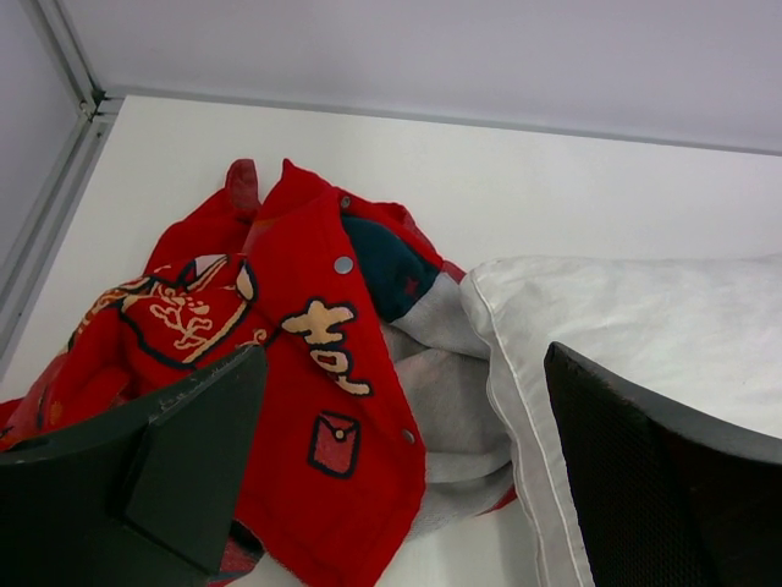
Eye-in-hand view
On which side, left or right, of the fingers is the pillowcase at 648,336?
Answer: Right
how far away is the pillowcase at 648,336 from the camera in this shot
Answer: Around 28.7 centimeters
